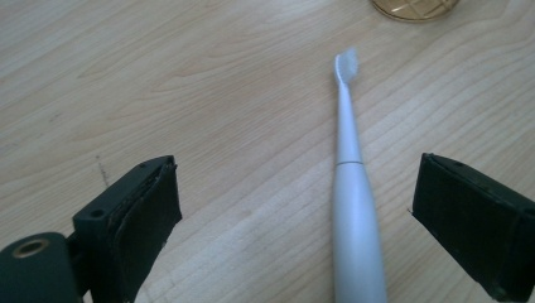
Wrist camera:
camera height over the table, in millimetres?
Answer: The camera is 173 mm above the table.
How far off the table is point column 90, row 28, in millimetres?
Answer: Relative to the table, the height of point column 90, row 28 is 0 mm.
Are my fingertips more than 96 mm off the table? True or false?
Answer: False.
